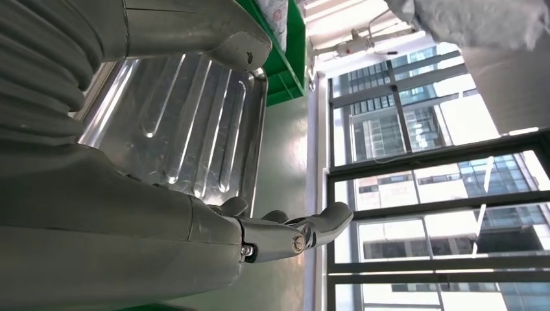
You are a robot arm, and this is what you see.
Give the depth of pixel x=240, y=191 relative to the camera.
0.377 m
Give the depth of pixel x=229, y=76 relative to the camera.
0.418 m
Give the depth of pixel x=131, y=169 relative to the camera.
0.242 m
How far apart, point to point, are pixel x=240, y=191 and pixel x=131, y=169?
0.160 m
